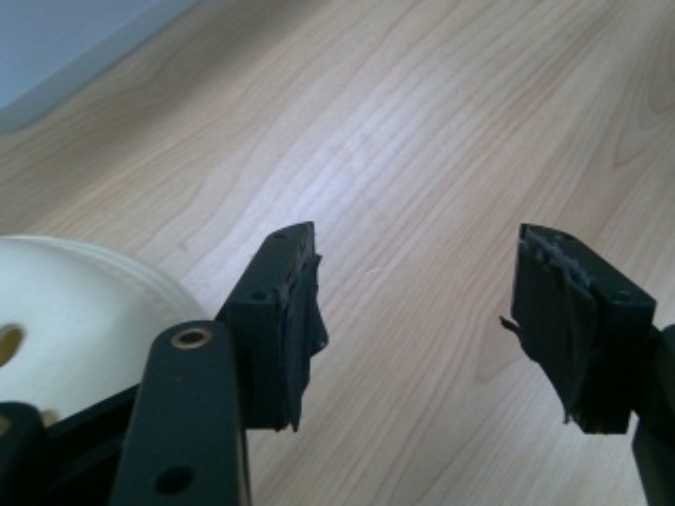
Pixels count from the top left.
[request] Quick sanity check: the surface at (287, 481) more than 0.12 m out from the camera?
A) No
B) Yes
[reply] B) Yes
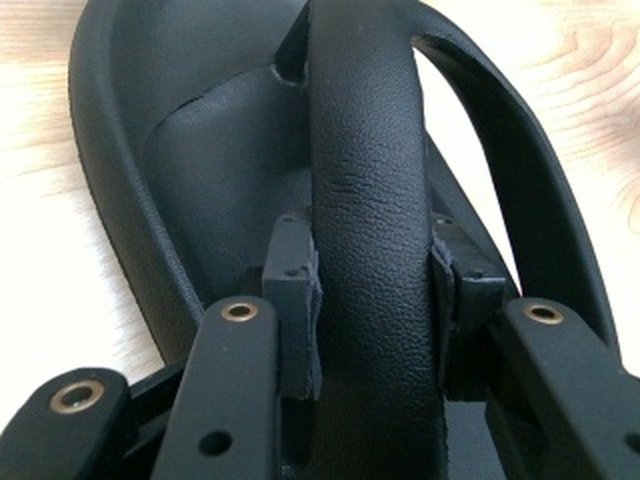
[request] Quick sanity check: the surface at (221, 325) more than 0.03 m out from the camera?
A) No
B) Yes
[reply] B) Yes
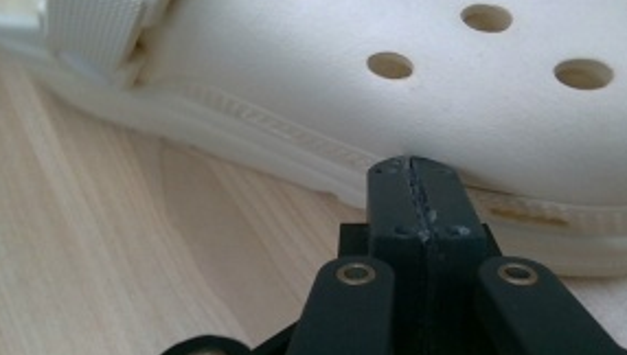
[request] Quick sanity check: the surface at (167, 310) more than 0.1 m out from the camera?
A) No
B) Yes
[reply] B) Yes
